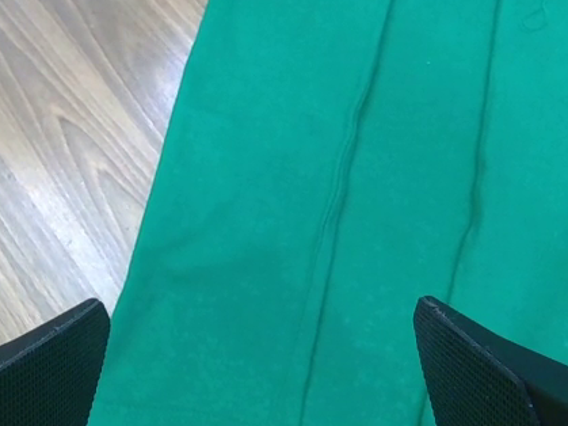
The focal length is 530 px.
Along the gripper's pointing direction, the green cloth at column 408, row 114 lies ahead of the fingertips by 17 centimetres.
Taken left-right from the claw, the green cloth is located 8 centimetres to the right.
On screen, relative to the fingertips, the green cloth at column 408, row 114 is higher.
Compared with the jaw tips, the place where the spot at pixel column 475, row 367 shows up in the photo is lower.
